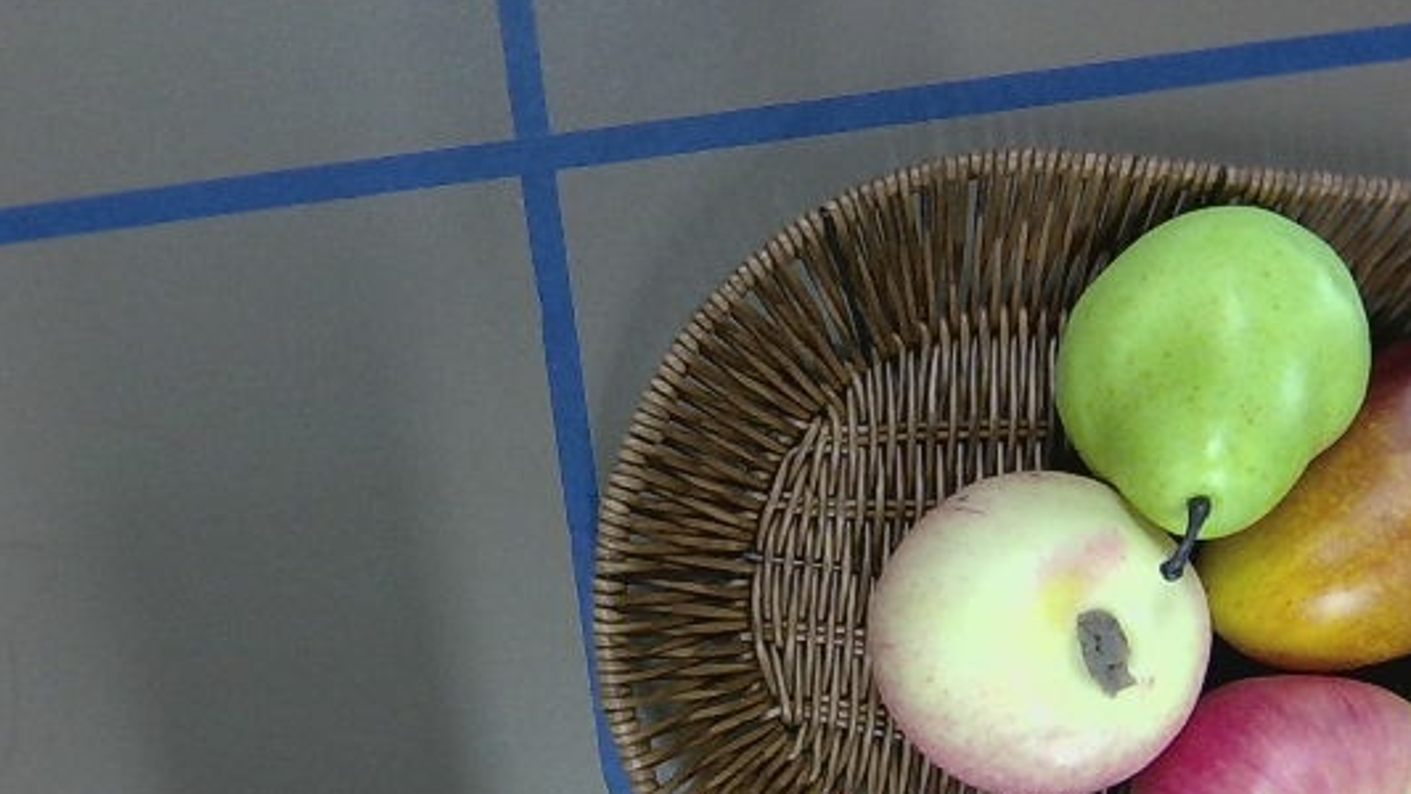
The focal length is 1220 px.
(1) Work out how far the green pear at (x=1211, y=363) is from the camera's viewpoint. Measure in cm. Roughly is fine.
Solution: approx. 28 cm
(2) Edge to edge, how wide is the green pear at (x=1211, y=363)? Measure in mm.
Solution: approx. 75 mm
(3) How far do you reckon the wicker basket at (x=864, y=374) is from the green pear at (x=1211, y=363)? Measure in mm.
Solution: approx. 100 mm
